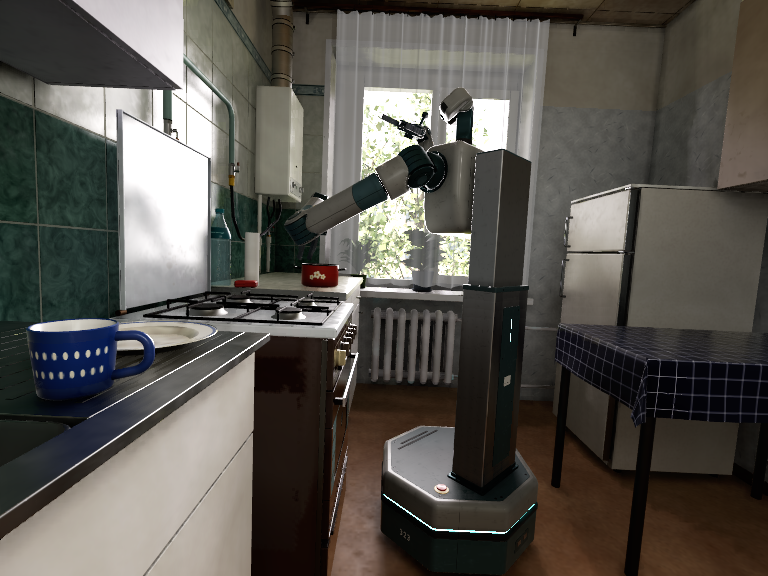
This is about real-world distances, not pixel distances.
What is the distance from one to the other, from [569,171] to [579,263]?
0.850 m

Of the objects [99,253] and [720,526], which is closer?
[99,253]

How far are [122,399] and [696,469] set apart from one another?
241.0 cm

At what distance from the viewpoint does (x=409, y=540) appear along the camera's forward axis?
1.227 metres

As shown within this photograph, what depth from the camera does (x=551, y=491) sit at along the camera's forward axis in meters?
1.661

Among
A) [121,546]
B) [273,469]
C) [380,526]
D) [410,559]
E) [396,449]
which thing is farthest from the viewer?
[396,449]

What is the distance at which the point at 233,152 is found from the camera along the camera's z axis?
1.760 meters

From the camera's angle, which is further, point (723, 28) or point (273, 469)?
point (723, 28)

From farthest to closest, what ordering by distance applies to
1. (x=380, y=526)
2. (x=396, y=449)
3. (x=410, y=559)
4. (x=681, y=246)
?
(x=681, y=246) → (x=396, y=449) → (x=380, y=526) → (x=410, y=559)

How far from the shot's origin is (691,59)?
226.1 cm

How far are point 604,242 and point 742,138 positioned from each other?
2.096 feet

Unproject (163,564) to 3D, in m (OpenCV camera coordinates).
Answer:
(-0.262, 0.329, 0.441)

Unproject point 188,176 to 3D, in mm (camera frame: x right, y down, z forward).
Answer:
(-667, -380, 1265)

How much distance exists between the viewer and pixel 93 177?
39.37 inches

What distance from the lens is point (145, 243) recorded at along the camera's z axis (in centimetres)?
105.6

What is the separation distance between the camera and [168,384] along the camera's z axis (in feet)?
1.417

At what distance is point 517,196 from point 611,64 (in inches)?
82.24

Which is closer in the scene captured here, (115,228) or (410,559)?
(115,228)

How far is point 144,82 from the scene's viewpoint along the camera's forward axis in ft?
2.647

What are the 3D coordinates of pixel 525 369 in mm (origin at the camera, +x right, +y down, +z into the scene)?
(1036, 596, 2714)

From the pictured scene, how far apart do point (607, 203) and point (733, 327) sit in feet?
2.654

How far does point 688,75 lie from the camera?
2278 mm

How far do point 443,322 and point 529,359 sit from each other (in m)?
0.673
